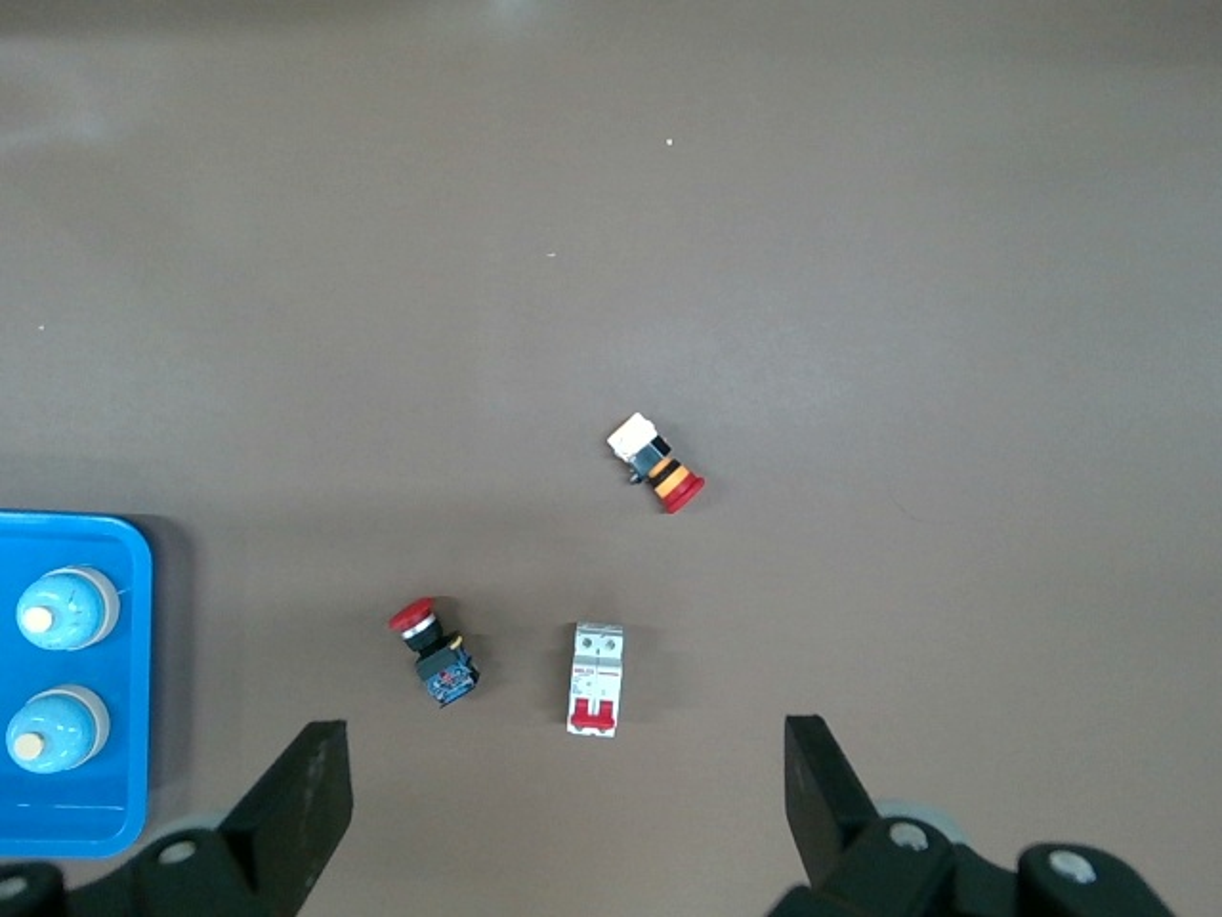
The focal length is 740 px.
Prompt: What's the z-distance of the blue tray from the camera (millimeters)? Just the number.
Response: 583

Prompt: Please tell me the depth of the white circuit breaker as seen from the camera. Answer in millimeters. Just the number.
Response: 551

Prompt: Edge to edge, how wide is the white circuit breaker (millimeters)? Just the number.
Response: 35

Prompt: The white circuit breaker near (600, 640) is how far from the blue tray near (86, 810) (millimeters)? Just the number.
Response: 436

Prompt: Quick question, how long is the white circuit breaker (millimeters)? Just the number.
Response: 77

